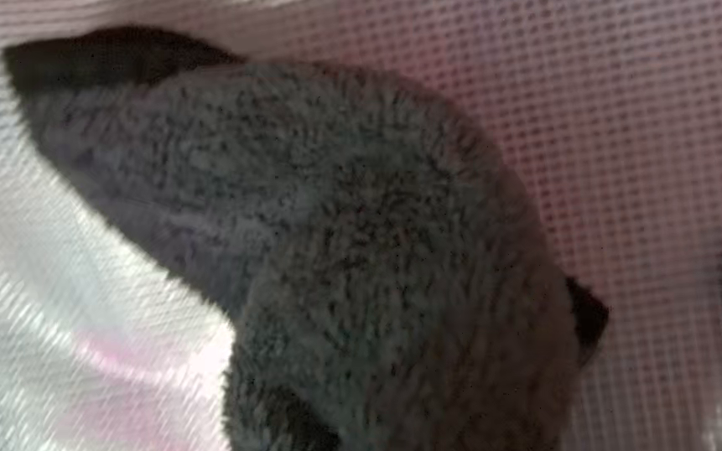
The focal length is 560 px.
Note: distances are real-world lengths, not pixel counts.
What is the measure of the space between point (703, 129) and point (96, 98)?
13.2 centimetres

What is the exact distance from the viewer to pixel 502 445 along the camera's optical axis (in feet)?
0.246

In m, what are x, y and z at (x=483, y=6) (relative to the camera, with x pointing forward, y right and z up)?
(0.124, 0.029, 0.048)

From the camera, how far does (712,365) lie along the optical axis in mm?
124

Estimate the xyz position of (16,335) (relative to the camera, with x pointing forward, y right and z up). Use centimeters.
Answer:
(17.6, -9.0, -2.6)

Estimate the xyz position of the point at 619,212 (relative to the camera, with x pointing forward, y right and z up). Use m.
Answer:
(0.124, 0.061, 0.003)

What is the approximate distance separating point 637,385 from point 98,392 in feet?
0.457

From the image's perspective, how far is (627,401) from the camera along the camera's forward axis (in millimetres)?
132

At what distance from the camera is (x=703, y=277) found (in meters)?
0.121

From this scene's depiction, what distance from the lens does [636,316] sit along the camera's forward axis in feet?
0.419

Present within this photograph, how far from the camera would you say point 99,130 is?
0.416 feet

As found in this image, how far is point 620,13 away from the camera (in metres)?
0.116

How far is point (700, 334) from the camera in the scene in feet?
0.406

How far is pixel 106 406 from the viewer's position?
0.556ft
